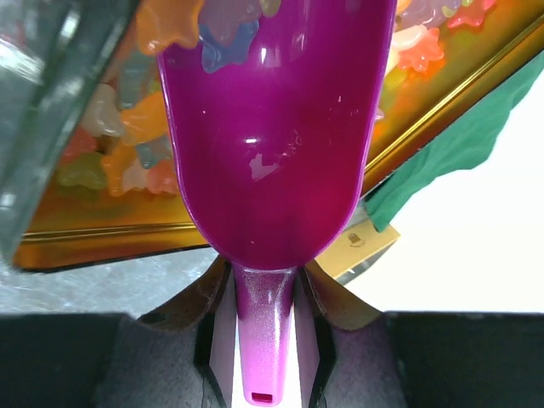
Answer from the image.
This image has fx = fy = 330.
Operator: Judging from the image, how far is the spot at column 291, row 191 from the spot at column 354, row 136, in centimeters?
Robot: 2.6 cm
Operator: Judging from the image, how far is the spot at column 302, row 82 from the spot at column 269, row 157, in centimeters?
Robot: 2.4 cm
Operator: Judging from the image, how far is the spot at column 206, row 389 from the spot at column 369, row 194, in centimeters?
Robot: 38.0 cm
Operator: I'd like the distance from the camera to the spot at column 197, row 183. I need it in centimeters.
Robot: 10.8 cm
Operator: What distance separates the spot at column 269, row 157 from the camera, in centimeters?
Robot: 10.4 cm
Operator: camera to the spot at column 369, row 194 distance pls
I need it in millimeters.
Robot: 417 mm
